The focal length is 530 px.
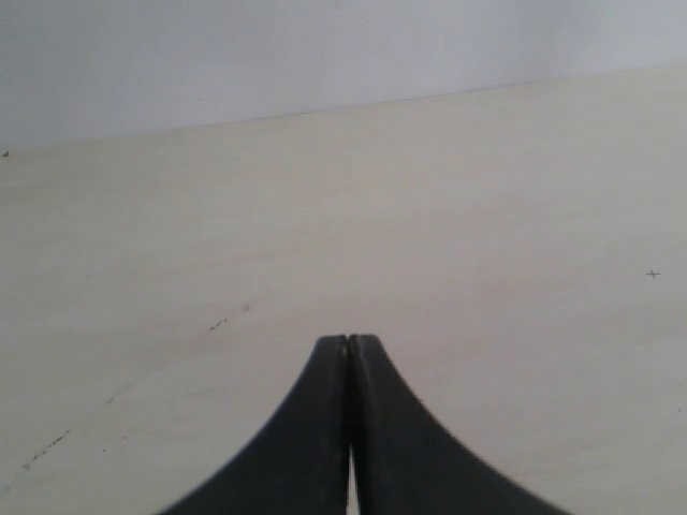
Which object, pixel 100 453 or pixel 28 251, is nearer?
pixel 100 453

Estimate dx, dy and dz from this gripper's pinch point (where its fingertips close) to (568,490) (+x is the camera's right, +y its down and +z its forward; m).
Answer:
(0.111, 0.096, 0.146)

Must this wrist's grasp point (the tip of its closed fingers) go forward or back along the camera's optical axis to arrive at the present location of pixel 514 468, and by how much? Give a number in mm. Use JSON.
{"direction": "forward", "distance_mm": 157}

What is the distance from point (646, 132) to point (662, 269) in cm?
24.0

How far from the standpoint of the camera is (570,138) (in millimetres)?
569

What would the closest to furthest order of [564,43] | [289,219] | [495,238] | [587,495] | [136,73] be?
[587,495], [495,238], [289,219], [136,73], [564,43]

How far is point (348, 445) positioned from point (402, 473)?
0.033 meters

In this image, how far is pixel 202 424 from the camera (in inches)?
12.13

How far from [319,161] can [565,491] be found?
383 mm

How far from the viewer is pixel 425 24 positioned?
24.75 inches

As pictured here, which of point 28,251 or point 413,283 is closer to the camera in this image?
point 413,283

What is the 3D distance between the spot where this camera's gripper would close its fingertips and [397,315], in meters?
0.253

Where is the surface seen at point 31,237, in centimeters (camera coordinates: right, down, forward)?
(-27.4, 0.4, 47.3)

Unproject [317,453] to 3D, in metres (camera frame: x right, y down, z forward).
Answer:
(-0.003, 0.030, 0.072)

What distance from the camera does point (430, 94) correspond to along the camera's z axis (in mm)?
685

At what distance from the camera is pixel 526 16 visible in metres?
0.649

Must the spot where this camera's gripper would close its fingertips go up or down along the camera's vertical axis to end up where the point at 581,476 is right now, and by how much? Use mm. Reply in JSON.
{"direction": "down", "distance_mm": 92}

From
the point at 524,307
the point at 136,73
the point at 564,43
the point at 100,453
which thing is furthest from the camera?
the point at 564,43

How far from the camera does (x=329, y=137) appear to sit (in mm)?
606

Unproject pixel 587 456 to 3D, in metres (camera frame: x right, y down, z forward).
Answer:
(0.129, 0.117, 0.279)

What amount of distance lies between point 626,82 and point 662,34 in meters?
0.090

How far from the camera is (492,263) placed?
1.346 ft

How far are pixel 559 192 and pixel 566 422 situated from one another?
24.9 cm

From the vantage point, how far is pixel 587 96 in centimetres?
65.9

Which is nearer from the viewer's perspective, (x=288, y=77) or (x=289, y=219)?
(x=289, y=219)

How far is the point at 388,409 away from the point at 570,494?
233 millimetres

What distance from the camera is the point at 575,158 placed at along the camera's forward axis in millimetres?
534
